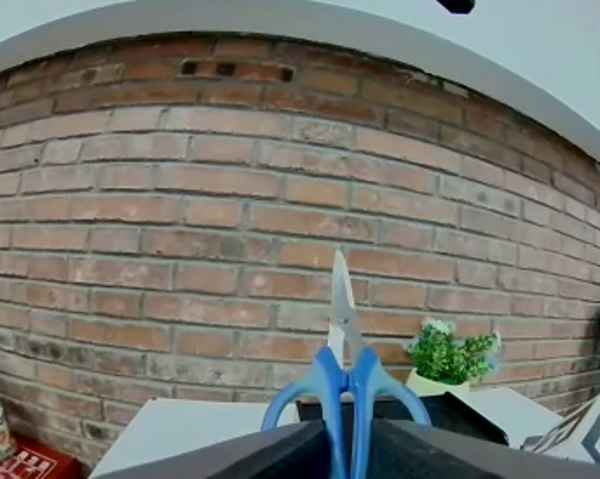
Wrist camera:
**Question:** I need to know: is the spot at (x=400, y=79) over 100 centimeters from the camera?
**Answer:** no

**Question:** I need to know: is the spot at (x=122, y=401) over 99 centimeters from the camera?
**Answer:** no

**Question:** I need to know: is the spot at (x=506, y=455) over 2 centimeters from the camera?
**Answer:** yes

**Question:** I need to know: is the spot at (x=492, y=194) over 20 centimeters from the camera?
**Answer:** yes

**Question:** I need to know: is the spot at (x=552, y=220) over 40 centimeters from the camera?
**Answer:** yes

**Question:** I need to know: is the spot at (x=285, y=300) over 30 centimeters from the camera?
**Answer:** yes

